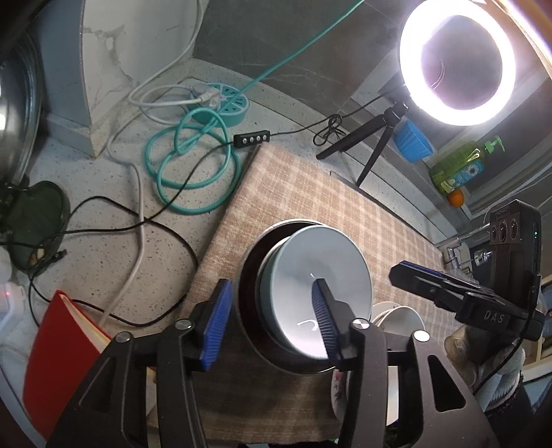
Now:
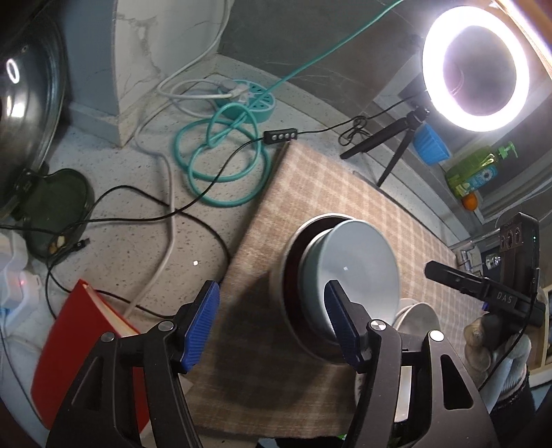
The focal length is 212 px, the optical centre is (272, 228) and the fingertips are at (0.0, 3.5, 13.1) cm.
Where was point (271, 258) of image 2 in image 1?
[237, 266]
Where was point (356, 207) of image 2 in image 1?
[331, 209]
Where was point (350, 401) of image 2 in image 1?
[329, 407]
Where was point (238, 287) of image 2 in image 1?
[203, 296]
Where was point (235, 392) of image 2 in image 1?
[206, 400]
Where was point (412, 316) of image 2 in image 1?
[392, 320]
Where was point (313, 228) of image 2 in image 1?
[275, 234]
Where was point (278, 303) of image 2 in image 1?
[235, 313]
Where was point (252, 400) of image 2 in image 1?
[225, 407]
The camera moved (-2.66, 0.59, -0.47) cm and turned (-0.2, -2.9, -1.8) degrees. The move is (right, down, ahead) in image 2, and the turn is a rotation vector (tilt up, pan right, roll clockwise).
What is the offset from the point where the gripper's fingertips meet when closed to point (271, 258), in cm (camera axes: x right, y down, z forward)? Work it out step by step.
Match in image 1: (237, 266)
Lens distortion: small
With the camera's turn undone = (237, 266) rotated by (0.2, 2.9, 1.8) degrees = (247, 264)
Shift in x = 247 − 271 = -24 px
Pixels from centre = 247 − 272 = -25 px
Depth = (focal length × move right − pixels from centre × move ahead) ÷ shift = (212 × (-2.66) − (-25) × (-0.47)) ÷ (-24) = (-563.92 − 11.75) ÷ (-24) = -575.67 ÷ (-24) = 24.0 cm
Right of the camera = (x − centre x) × depth ÷ focal length = (271 − 272) × 24.0 ÷ 212 = -0.1 cm
Down from the camera = (y − centre y) × depth ÷ focal length = (258 − 228) × 24.0 ÷ 212 = 3.4 cm
From the fingertips = (right, down, depth) − fingertips = (-0.1, 3.4, 24.0) − (0.0, 3.5, 13.1) = (-0.1, -0.1, 10.9) cm
Would the fingertips close on that exact spot? no
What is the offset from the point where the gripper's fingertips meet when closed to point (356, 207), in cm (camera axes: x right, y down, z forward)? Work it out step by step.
Match in image 1: (331, 209)
Lens distortion: too large to triangulate
Estimated depth ≈ 32.2 cm
Right of the camera ≈ 13.5 cm
Down from the camera ≈ -3.4 cm
From the fingertips = (right, down, depth) − fingertips = (13.5, -3.4, 32.2) − (0.0, 3.5, 13.1) = (13.5, -6.9, 19.1) cm
Would the fingertips close on that exact spot? no
